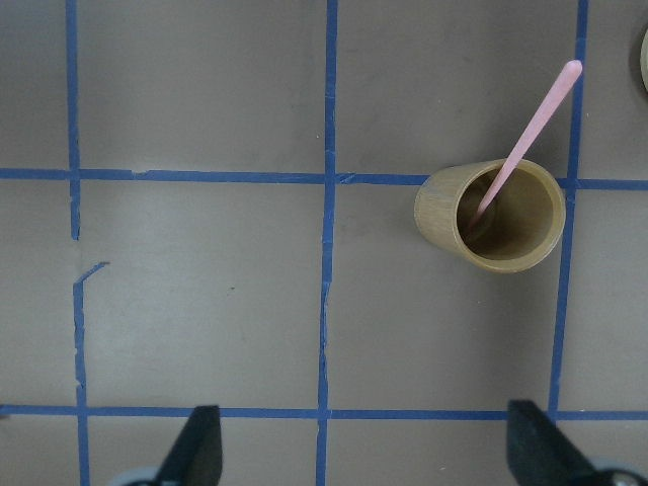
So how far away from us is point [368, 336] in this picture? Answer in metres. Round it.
Roughly 0.48 metres.
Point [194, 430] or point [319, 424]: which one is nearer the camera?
Point [194, 430].
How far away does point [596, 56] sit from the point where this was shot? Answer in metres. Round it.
Roughly 0.45 metres.
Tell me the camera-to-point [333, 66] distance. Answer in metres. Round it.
Roughly 0.45 metres.
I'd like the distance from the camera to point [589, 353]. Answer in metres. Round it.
Roughly 0.48 metres.
